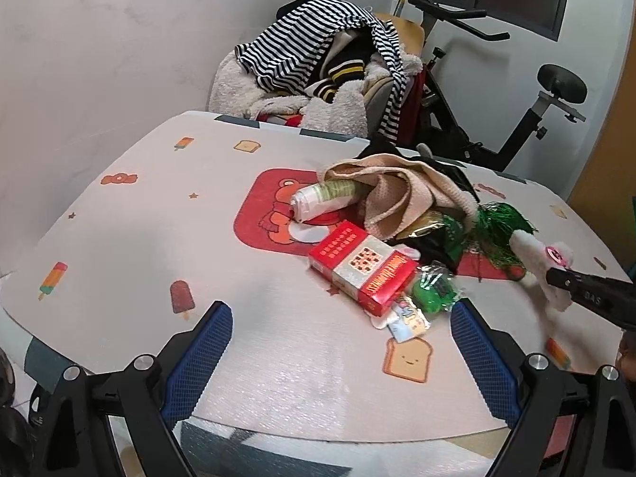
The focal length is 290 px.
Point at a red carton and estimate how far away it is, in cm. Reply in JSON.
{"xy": [360, 270], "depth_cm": 25.4}
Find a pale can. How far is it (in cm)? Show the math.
Pixel: (322, 201)
Edges: (292, 209), (362, 183)
Span in the image = √((362 − 292)² + (209 − 183)²) = 75 px
Real span ≈ 8.8 cm
Depth = focal length × real span ÷ span in the image = 290 × 8.8 ÷ 75 = 34.0 cm
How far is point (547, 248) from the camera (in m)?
0.264
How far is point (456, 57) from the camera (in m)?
1.199
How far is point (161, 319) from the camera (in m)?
0.203
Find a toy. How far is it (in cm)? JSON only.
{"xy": [540, 265], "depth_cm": 26.3}
